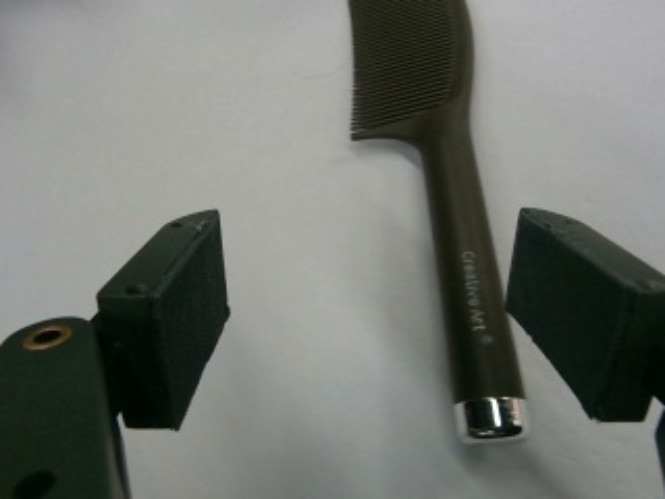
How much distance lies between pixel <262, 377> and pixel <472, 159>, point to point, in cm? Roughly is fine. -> 10
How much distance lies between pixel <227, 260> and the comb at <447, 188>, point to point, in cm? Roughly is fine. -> 9
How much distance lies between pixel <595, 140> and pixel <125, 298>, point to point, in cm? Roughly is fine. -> 16
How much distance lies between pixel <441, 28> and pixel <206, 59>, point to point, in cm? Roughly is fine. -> 12
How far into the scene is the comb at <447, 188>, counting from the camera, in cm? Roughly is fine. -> 15
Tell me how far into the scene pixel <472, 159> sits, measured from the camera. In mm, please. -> 155
